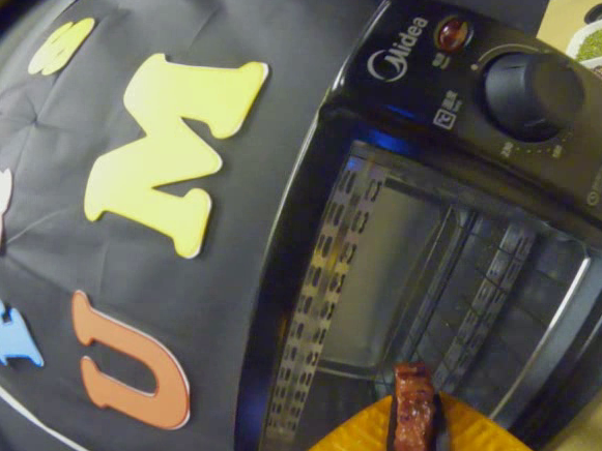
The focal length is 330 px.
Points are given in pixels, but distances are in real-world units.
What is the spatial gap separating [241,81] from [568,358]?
590mm

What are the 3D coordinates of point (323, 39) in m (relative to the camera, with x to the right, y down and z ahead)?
(0.003, -0.361, 0.484)

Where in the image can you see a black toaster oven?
[471, 199]

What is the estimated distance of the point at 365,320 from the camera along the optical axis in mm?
363

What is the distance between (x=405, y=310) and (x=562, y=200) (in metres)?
0.281

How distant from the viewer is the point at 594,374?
0.354 feet

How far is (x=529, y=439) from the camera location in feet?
0.420

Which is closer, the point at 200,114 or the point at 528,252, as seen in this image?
the point at 528,252

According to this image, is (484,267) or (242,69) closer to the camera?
(484,267)

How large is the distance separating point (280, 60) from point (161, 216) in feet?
1.143

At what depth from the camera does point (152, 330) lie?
552 millimetres

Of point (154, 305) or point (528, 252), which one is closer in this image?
point (528, 252)

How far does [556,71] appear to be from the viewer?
76mm

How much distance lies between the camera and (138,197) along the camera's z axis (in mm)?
550

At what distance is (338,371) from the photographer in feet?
1.160

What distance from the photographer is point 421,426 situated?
0.285 feet

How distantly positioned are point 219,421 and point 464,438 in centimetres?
62.2

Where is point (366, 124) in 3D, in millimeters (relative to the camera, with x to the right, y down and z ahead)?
(19, -37, 101)
